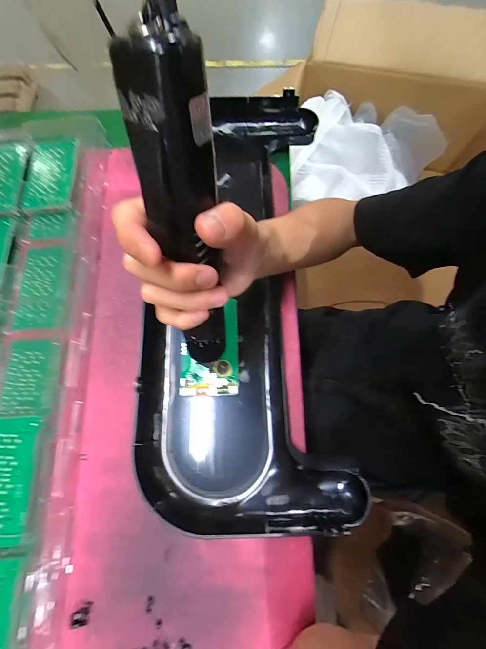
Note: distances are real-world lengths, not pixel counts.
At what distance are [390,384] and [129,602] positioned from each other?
1.352 ft

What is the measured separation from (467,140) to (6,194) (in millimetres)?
1122

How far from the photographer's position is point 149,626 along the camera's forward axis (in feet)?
0.856

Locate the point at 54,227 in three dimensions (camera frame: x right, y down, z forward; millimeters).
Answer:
(-234, -120, 371)

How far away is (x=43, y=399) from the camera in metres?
0.307

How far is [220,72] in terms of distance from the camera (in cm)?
160.5

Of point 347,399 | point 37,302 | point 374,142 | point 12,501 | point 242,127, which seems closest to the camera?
point 12,501

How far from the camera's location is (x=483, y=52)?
104.7 centimetres

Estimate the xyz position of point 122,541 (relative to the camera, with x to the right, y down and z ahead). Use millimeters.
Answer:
(-114, 204, 282)

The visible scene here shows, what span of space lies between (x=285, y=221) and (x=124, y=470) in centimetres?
29.4

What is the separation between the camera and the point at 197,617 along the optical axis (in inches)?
10.32

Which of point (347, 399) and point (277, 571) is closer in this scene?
point (277, 571)

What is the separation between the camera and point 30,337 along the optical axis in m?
0.332

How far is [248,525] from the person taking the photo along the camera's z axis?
10.40 inches

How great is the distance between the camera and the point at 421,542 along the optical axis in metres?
0.815

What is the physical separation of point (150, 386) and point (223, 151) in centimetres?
32.1

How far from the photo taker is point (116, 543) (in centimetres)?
28.2

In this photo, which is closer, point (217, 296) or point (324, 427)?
point (217, 296)

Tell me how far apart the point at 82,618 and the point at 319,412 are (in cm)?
36.5

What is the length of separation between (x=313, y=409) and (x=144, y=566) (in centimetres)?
30.8

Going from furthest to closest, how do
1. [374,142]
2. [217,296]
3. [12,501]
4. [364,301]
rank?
[364,301] > [374,142] > [12,501] > [217,296]

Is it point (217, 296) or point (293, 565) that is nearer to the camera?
point (217, 296)

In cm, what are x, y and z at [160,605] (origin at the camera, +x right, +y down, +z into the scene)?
(-7.3, 25.0, 26.6)
